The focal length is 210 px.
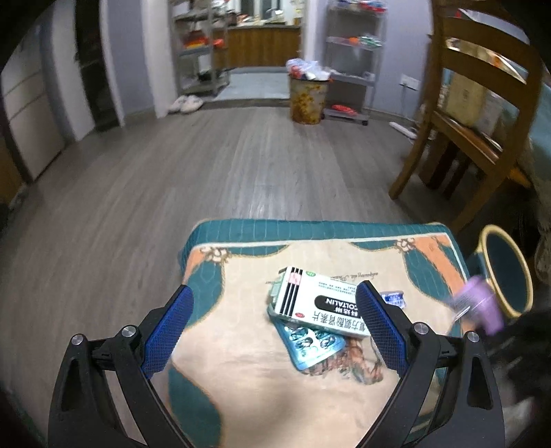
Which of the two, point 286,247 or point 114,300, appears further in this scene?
point 114,300

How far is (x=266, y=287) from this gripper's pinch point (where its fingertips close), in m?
0.16

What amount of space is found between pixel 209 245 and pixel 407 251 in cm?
34.0

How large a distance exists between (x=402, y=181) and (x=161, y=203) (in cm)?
92.0

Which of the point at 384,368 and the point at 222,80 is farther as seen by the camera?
the point at 222,80

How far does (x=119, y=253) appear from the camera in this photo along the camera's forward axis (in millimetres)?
567

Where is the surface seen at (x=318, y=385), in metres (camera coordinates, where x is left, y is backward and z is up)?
(-0.051, -0.200, -0.190)

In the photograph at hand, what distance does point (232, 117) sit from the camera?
4.068 feet

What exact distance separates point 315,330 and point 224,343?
0.376 feet

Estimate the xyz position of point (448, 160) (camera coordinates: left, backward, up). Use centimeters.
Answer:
(-78.3, -69.6, 30.5)

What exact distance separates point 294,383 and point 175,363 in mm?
150

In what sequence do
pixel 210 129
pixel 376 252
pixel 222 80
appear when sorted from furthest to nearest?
pixel 222 80, pixel 210 129, pixel 376 252

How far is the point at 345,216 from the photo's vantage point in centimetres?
69.3

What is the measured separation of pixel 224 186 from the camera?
77.6cm

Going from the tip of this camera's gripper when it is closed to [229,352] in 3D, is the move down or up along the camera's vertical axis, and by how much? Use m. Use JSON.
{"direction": "down", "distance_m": 0.119}

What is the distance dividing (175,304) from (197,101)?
5.642 ft

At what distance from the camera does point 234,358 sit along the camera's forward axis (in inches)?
8.61

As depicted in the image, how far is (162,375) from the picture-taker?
35.2 centimetres

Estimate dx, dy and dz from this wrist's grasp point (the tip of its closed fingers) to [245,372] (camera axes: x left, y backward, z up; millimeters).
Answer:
(37, -78, -138)

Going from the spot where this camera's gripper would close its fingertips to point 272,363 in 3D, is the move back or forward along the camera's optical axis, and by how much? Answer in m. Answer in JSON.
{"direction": "forward", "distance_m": 0.087}

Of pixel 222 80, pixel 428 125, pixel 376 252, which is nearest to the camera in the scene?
pixel 376 252

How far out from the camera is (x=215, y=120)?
1210mm

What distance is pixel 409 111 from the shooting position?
1.28 meters

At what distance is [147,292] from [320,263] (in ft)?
1.58

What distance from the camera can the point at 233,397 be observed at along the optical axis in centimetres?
18.5

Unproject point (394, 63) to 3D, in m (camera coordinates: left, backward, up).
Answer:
(-0.846, -1.002, 1.180)

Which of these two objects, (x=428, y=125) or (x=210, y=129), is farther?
(x=210, y=129)
